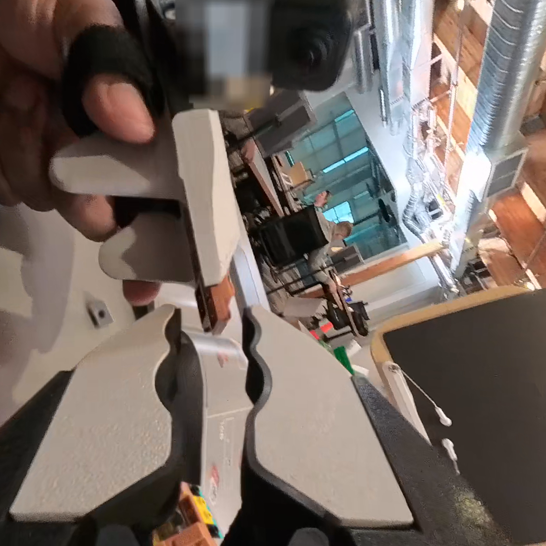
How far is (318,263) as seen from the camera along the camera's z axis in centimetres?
437.8

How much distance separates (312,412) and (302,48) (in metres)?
0.190

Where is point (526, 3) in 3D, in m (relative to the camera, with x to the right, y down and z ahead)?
(1.590, -1.701, 3.099)

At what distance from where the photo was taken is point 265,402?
84 millimetres

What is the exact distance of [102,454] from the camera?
64 mm

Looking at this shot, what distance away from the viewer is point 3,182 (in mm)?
163

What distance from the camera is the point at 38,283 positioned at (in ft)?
0.635

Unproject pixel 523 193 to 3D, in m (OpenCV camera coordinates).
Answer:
(3.124, -0.928, 5.685)

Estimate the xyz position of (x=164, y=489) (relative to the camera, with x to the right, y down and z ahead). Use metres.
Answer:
(-0.021, 0.041, 0.063)

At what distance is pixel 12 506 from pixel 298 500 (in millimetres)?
49

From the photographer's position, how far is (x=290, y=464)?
6.9 centimetres

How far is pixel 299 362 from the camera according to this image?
0.100 metres

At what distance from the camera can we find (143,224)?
0.181 meters

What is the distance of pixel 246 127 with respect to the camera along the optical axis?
7.085 feet
